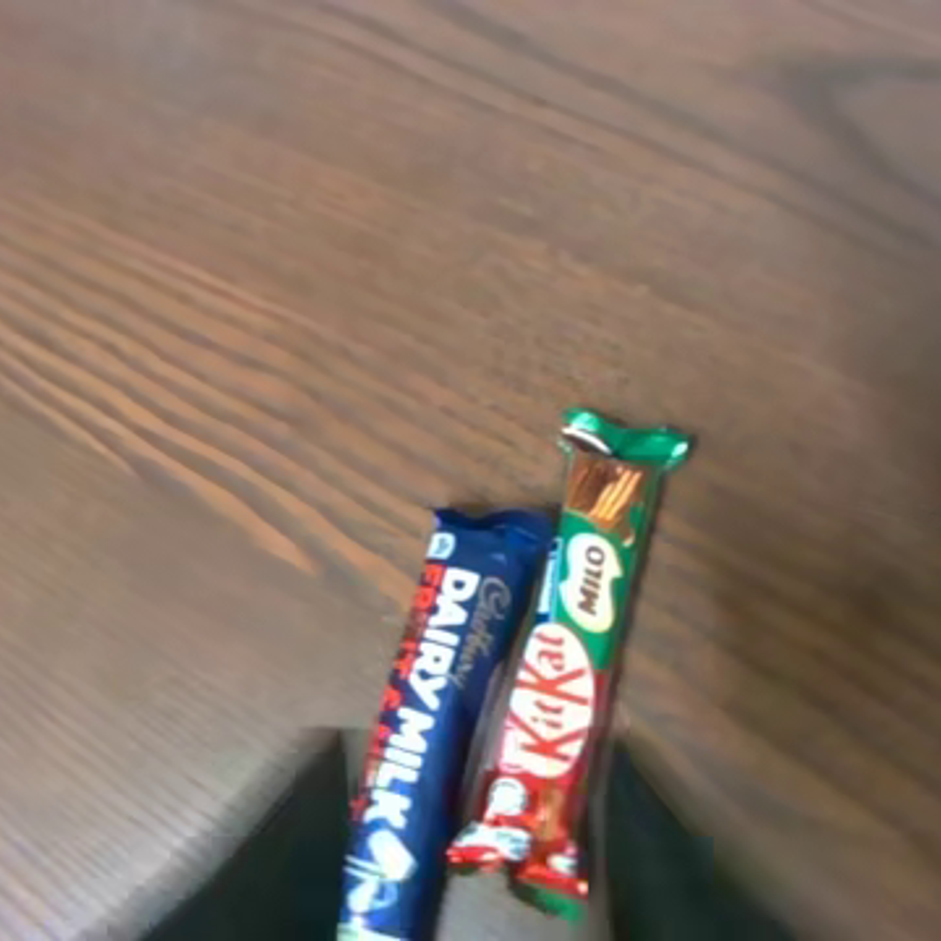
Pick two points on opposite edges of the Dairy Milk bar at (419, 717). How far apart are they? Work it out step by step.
Actual size ~ 2.7 cm
Endpoints: (380, 706), (473, 733)
Size in pixels = sqrt((473 - 380)**2 + (733 - 706)**2) = 97 px
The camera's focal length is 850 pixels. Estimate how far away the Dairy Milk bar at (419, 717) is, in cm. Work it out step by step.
Distance from the camera = focal length * actual size / size in pixels = 850 * 2.7 / 97 = 23.7 cm
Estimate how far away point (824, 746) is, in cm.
24.2
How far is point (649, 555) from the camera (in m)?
0.27
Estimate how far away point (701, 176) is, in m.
0.31
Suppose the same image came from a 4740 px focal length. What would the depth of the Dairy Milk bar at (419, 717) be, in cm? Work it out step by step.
Distance from the camera = focal length * actual size / size in pixels = 4740 * 2.7 / 97 = 131.9 cm
